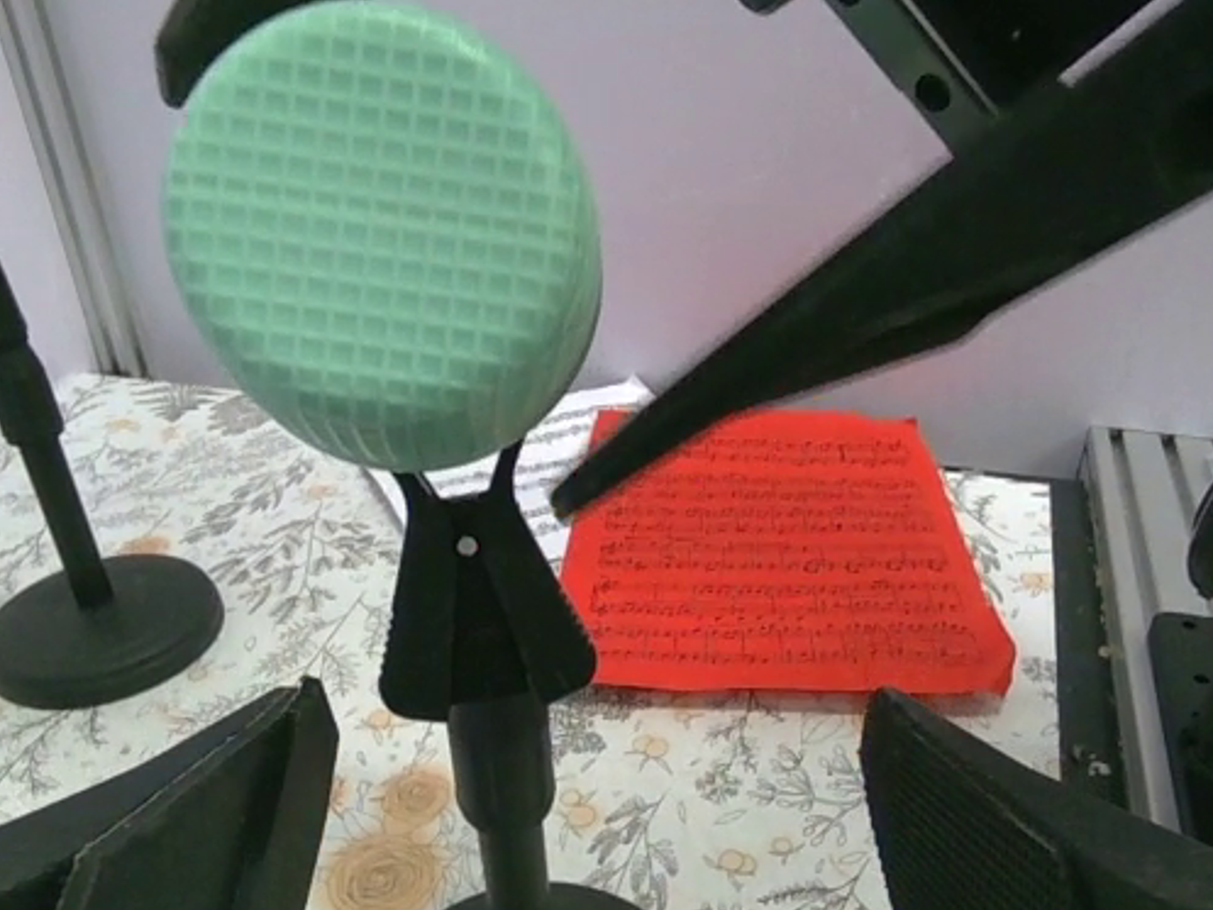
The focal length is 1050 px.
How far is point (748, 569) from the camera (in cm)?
53.7
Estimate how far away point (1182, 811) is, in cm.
38.5
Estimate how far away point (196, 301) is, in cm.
8.8
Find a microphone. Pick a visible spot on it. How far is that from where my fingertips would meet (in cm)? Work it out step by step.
Where the fingertips would meet: pixel (587, 699), depth ~ 14.9 cm
Microphone: pixel (379, 189), depth ~ 8.7 cm
Ahead = object depth - fingertip depth = 8.7 - 14.9 = -6.2 cm
Right of the fingertips ~ -1.7 cm
Down from the fingertips ~ -5.0 cm
Straight-line distance = sqrt(ahead**2 + right**2 + down**2) = sqrt((-6.2)**2 + (-1.7)**2 + (-5.0)**2) = 8.1 cm
